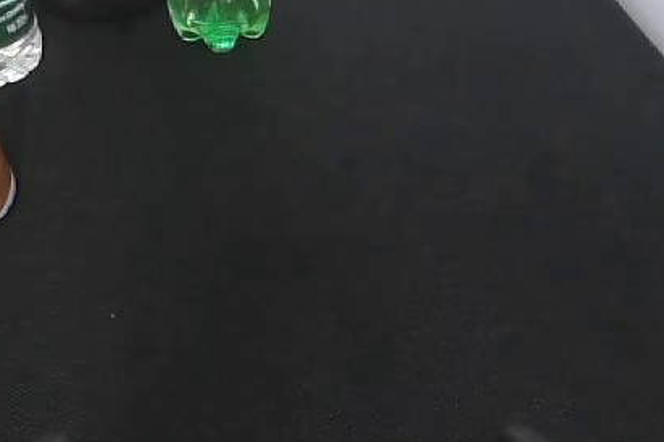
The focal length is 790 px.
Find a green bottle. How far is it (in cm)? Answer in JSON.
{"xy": [218, 7], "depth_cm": 45.5}
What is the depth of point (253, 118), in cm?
41.8
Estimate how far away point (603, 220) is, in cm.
37.6
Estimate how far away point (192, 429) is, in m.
0.307
